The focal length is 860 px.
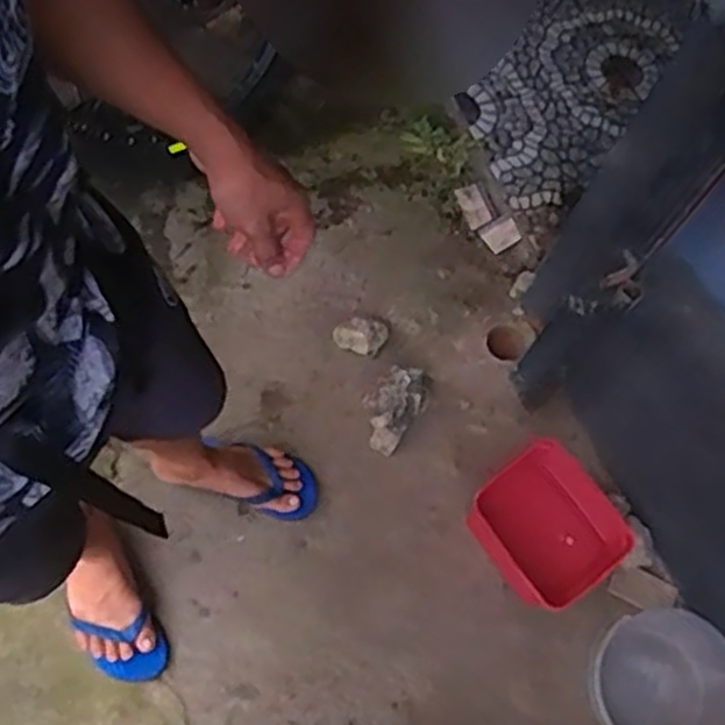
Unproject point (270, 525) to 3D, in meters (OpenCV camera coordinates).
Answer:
(-0.147, 0.261, 1.383)

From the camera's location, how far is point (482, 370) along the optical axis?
1506 millimetres

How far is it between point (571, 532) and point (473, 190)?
65.5 cm

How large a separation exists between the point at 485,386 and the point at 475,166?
432 mm

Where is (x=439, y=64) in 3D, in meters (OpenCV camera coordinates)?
(0.155, -0.600, 1.709)

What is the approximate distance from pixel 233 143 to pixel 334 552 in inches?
34.81

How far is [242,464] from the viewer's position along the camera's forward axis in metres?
1.347

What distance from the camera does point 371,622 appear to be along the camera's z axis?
1.339 meters

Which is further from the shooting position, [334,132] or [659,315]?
[334,132]

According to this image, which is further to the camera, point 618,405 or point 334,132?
point 334,132

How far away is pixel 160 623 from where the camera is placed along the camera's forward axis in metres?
1.300

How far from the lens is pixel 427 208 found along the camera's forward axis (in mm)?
1617

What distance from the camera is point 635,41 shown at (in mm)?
1762

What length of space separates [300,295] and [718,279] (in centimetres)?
72.2

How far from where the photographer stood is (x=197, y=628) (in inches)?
51.41

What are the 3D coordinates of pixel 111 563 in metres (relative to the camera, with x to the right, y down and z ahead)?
(-0.371, 0.297, 1.274)

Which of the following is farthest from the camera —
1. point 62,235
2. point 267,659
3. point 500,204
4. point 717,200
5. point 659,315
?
point 500,204

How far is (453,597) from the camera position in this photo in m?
1.376

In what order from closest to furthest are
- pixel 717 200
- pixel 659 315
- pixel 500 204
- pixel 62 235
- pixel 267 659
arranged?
pixel 62 235
pixel 717 200
pixel 659 315
pixel 267 659
pixel 500 204

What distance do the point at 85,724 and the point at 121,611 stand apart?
0.553 ft

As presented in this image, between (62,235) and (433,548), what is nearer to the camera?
(62,235)

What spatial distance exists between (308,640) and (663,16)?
4.656 ft

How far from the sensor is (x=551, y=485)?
1.382 m
